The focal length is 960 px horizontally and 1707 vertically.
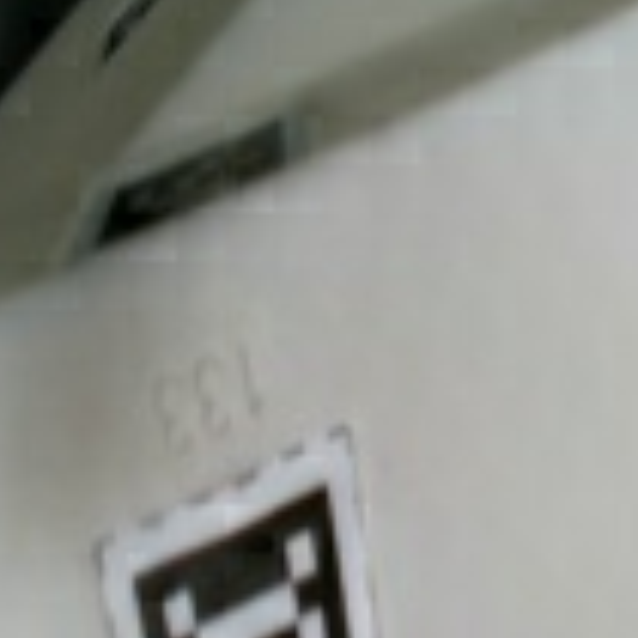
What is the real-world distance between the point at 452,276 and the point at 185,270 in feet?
0.087

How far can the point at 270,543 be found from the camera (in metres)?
0.100

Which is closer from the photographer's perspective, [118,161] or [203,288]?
[203,288]

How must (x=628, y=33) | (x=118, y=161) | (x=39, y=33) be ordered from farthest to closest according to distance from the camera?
(x=39, y=33)
(x=118, y=161)
(x=628, y=33)

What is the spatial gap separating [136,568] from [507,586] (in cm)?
3.8

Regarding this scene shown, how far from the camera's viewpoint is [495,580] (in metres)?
0.102

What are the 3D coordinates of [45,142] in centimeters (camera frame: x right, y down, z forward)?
(-4.5, -1.7, 16.6)

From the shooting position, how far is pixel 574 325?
3.86 inches

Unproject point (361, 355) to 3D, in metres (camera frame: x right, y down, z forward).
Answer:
(0.004, 0.002, 0.097)

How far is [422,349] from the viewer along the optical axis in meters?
0.098

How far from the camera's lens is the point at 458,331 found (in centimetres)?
9.7

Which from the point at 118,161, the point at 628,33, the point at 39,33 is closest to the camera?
the point at 628,33

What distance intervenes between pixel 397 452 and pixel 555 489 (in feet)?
0.057

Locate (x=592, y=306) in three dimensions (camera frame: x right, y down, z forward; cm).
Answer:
(2.8, -0.1, 9.8)

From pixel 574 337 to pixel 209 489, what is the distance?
3.8cm

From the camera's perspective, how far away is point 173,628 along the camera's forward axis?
10.1 cm

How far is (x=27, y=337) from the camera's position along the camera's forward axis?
9.5 centimetres

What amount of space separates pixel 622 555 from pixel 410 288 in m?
0.030

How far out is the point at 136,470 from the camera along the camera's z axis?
9.8 centimetres

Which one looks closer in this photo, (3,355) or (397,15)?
(3,355)

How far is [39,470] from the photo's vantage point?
97 mm

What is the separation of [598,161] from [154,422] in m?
0.047
